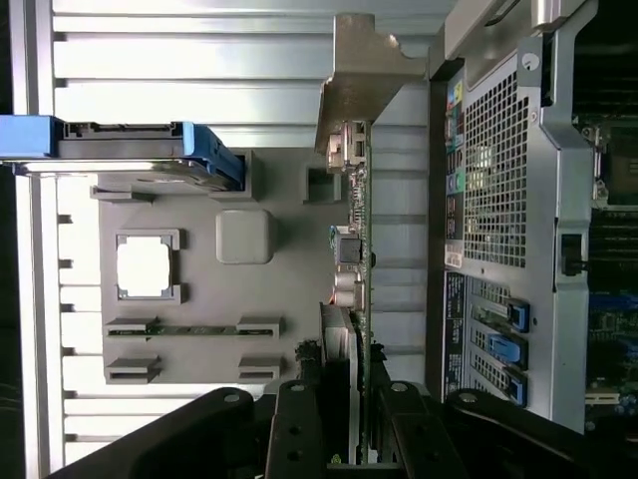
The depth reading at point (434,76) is 32.1 cm.
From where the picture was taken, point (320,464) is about 7.2 cm away.
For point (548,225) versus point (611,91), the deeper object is point (611,91).
